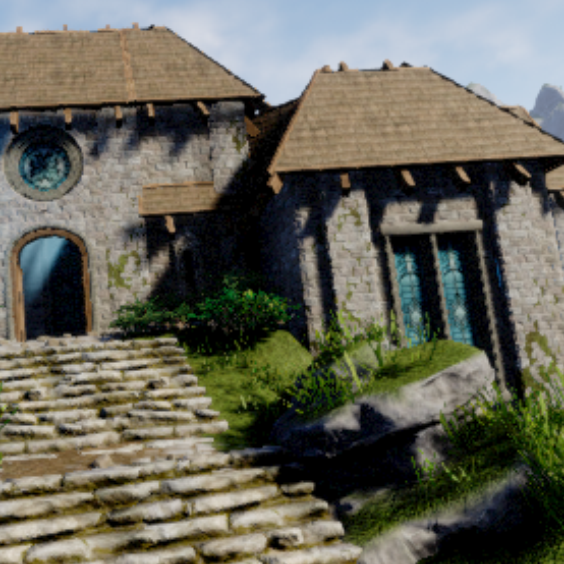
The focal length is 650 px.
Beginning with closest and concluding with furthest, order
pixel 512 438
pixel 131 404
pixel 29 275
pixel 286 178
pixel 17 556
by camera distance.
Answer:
pixel 17 556 < pixel 512 438 < pixel 131 404 < pixel 286 178 < pixel 29 275

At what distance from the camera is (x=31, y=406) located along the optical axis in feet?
33.6

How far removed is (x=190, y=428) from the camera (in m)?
10.3

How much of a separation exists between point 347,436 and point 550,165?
1064 centimetres

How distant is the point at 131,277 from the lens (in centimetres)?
1599

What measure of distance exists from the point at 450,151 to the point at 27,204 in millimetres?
10093

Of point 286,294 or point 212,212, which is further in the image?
point 212,212

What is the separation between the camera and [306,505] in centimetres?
831

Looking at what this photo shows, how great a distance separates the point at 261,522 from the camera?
7953 mm

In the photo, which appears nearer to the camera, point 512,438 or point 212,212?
point 512,438

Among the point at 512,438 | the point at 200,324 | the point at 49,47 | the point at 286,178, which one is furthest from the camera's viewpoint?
the point at 49,47

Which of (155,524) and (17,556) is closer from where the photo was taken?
(17,556)

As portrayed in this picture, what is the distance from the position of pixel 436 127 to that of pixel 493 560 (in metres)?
10.8

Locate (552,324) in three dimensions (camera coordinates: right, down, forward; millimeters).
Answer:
(5661, 903, 15242)

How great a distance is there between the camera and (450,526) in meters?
7.72

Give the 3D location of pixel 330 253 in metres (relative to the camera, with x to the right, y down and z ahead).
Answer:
(0.94, -0.62, 14.21)

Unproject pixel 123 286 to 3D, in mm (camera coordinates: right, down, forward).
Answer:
(-4030, 92, 15907)

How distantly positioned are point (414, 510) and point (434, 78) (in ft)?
40.5

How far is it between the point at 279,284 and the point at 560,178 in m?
8.85

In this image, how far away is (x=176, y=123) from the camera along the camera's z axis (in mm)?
17100

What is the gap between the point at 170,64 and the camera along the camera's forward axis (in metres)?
17.8

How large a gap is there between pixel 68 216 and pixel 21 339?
3.32 m

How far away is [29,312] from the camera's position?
2054 cm
